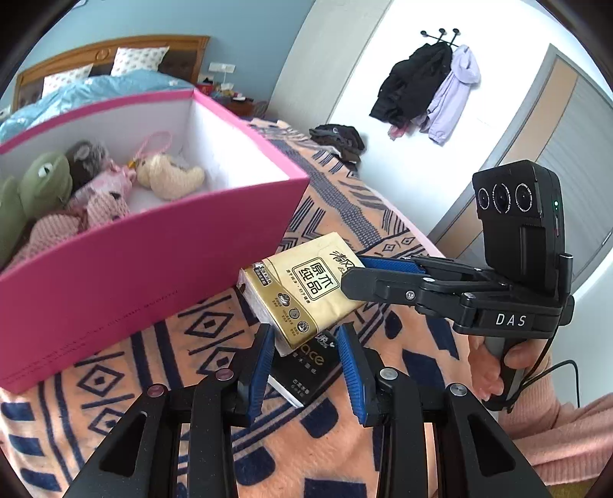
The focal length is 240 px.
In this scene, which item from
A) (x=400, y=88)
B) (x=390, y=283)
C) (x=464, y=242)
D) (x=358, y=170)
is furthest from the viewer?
(x=358, y=170)

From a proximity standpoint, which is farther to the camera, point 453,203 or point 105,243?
point 453,203

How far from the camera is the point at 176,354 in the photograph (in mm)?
146

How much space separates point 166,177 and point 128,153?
4.45 inches

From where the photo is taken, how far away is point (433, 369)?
0.224 m

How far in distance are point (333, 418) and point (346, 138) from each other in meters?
1.582

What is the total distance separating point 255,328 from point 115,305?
0.112 metres

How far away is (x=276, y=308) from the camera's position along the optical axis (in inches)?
4.83

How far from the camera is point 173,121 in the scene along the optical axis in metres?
0.228

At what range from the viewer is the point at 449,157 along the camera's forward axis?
3.553 feet

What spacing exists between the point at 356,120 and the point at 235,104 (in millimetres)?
982

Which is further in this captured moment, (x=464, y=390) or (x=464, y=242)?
(x=464, y=242)

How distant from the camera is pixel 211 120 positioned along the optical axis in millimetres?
207

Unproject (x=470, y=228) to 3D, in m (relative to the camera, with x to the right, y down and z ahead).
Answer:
(0.951, -0.249, 1.136)

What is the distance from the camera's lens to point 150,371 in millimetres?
129

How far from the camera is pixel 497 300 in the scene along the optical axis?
8.1cm

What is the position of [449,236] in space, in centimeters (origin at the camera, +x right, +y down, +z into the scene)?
(86.3, -21.1, 125.3)
